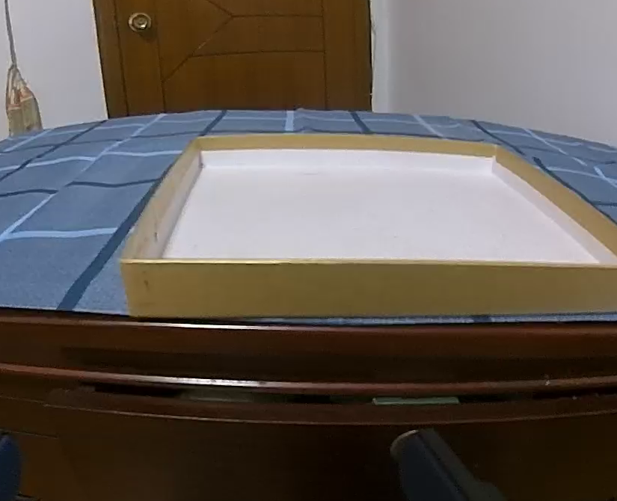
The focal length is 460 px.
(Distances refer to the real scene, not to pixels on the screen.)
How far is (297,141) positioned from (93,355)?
0.28 metres

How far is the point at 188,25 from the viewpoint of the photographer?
1286mm

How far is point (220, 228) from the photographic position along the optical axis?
11.59 inches

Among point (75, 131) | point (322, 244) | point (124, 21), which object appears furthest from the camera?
point (124, 21)

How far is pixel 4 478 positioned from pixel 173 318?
131 millimetres

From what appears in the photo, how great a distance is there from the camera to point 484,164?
1.491 ft

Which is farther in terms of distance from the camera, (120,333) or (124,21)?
(124,21)

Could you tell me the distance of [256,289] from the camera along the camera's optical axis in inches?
7.86

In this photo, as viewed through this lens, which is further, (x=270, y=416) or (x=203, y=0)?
(x=203, y=0)

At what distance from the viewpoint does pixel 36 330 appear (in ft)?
0.67

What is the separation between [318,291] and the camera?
0.20 m

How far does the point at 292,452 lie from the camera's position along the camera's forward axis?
9.82 inches

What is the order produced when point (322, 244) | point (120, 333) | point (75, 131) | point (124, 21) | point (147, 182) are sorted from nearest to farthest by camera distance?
point (120, 333), point (322, 244), point (147, 182), point (75, 131), point (124, 21)

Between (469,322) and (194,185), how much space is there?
246mm

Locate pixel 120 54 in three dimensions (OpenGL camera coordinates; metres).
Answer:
(-0.544, 0.624, -1.239)

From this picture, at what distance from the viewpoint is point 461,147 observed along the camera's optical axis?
457mm

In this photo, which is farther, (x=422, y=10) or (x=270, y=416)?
(x=422, y=10)

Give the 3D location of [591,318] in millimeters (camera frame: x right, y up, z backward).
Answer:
(160, -31, -218)

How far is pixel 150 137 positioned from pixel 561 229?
1.601 ft

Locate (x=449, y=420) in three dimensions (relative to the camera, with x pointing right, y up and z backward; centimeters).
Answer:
(8.3, -9.2, -23.7)

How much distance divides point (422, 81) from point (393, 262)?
139.7 centimetres

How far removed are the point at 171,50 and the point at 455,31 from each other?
86.5cm

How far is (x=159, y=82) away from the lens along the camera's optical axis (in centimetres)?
132.8
